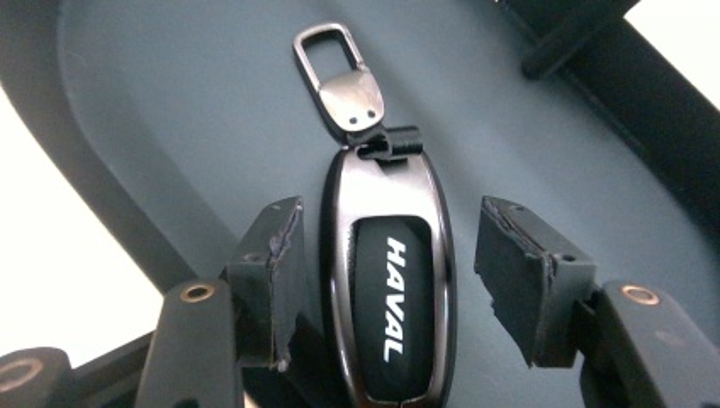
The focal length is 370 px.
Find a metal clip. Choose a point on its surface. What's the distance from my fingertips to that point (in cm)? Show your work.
Where the fingertips would meet: pixel (388, 225), depth ~ 11.2 cm
Metal clip: pixel (348, 97), depth ~ 12.9 cm
Forward = object depth - fingertip depth = 12.9 - 11.2 = 1.7 cm
Right of the fingertips ~ -1.2 cm
Down from the fingertips ~ -4.3 cm
Distance = sqrt(forward**2 + right**2 + down**2) = sqrt(1.7**2 + (-1.2)**2 + (-4.3)**2) = 4.8 cm
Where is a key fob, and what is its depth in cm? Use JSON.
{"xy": [391, 259], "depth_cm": 10.9}
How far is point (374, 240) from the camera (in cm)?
11.0
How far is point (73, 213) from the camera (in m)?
0.12
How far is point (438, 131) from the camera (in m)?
0.13
